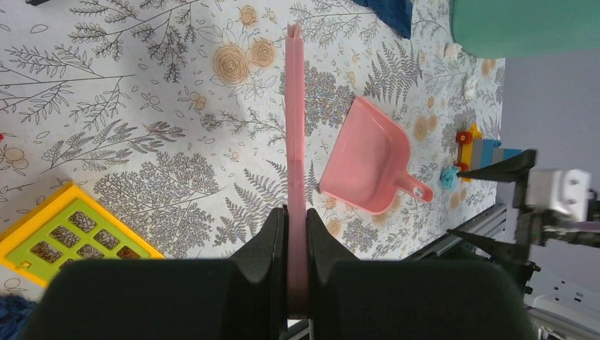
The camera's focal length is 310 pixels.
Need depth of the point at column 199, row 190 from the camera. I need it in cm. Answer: 30.9cm
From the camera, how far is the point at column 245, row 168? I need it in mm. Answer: 338mm
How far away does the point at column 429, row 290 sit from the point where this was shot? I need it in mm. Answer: 32mm
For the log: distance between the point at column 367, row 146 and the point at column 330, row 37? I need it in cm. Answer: 16.2cm
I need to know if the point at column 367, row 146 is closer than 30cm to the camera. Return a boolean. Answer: false
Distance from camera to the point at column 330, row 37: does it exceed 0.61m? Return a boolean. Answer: false
